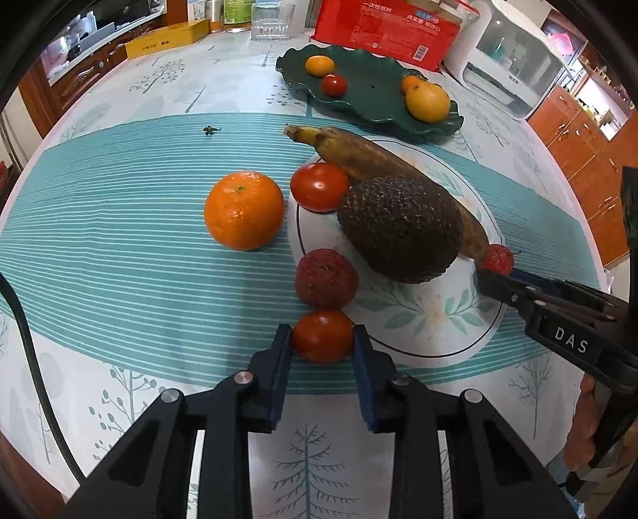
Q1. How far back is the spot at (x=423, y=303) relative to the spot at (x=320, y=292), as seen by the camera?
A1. Roughly 3.2 cm farther from the camera.

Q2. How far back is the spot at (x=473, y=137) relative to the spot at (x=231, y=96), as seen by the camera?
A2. Roughly 6.0 cm farther from the camera.

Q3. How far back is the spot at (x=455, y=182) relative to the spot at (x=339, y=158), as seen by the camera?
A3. Roughly 6.3 cm farther from the camera.

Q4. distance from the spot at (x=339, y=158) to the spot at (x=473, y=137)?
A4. Around 27.4 cm, point to point.

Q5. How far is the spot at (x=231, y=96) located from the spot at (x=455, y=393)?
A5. About 33.6 cm, straight-line.

